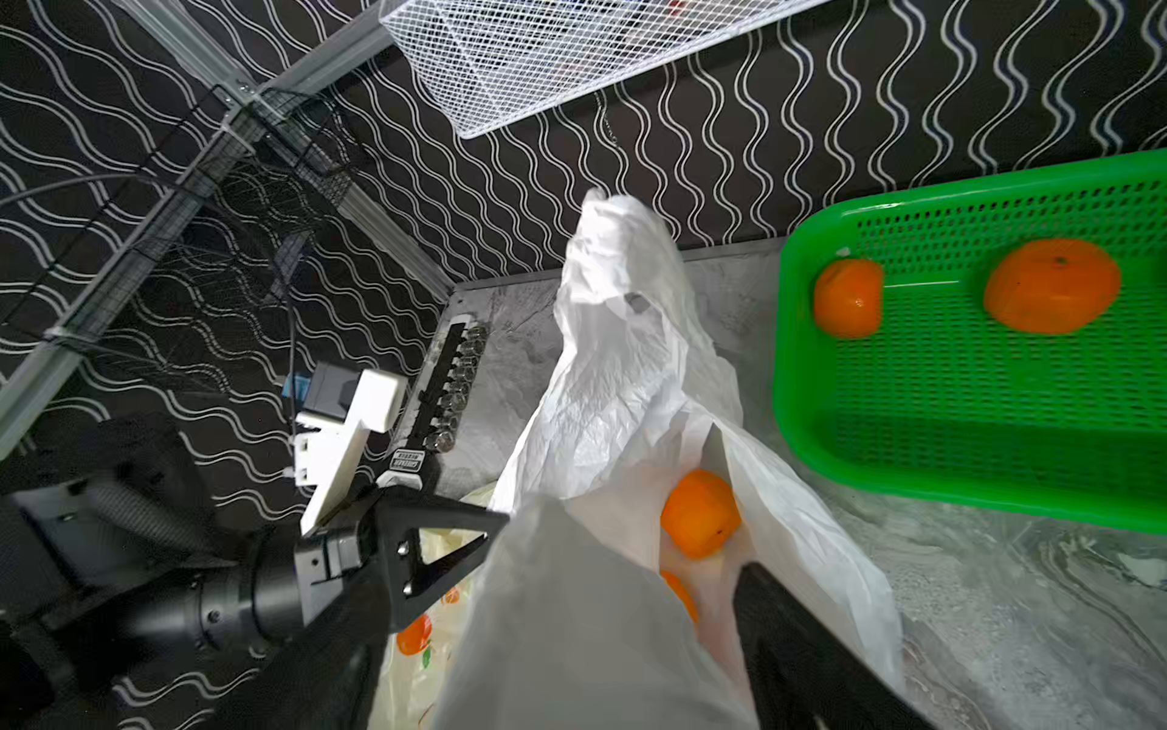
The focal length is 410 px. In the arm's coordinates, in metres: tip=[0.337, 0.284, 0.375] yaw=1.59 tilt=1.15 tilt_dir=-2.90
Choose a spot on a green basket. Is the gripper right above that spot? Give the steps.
Green basket: pixel (947, 404)
Going straight down, the gripper lands at: (753, 655)
Offset right in the picture ≈ 0.211 m
Offset up in the picture ≈ 0.173 m
Picture right, in the arm's axes = (cos(yaw), sin(yaw)) = (cos(1.59), sin(1.59)) = (-0.019, 1.000)
Picture up, in the arm's axes = (-sin(yaw), cos(yaw)) = (-1.000, -0.019)
Move = offset right · picture right + offset up · picture up = 0.211 · (-0.019, 1.000) + 0.173 · (-1.000, -0.019) = (-0.177, 0.208) m
Target = tip + move = (0.337, 0.284) + (-0.177, 0.208) = (0.160, 0.492) m
Distance to move = √((-0.177)² + 0.208²) = 0.273 m
Lined up (within 0.02 m)? 0.273 ≥ 0.02, so no
